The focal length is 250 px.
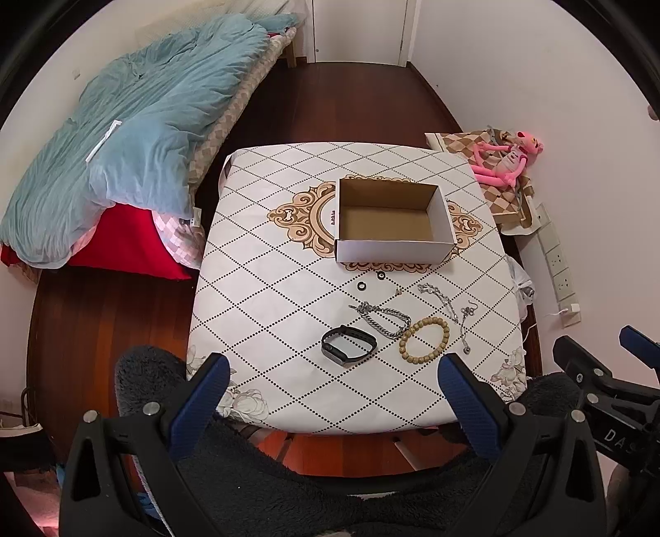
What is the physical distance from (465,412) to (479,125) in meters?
1.413

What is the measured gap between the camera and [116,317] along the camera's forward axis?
815mm

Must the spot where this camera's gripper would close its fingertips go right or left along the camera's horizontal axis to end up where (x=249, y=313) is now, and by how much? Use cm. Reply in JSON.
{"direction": "left", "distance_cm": 12.7}

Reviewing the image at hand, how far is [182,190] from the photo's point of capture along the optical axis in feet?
1.419

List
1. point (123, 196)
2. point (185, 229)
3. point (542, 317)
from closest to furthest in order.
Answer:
point (123, 196)
point (185, 229)
point (542, 317)

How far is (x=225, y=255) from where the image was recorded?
41.2 centimetres

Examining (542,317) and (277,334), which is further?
(542,317)

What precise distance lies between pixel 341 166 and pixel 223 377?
48.8 centimetres

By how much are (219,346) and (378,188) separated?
1.196 ft

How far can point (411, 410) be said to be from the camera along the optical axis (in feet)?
1.039

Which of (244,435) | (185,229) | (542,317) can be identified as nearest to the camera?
(244,435)

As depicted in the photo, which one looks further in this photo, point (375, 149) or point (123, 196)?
point (375, 149)

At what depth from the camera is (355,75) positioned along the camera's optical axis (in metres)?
1.572

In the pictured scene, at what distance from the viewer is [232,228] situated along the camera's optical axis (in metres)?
0.433

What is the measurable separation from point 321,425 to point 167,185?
51.2cm

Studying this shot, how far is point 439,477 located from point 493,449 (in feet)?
1.029

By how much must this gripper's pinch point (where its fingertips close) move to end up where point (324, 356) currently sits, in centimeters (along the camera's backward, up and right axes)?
(-21.9, -7.2, -1.1)

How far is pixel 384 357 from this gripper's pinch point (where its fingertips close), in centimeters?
24.3

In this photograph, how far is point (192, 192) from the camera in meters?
0.541

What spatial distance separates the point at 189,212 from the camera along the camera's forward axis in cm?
48.5

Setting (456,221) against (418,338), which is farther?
(456,221)

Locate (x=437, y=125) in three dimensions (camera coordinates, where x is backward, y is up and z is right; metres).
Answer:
(-1.290, 0.986, 0.666)

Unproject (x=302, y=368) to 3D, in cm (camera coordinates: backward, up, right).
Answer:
(-34.3, -12.4, -4.1)

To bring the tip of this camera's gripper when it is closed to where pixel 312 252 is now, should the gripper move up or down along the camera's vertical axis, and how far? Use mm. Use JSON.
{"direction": "up", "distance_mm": 82}

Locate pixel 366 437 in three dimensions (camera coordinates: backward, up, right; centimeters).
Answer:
(-66.6, -48.0, 10.4)

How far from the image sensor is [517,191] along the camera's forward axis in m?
0.750

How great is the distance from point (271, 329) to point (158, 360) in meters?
0.186
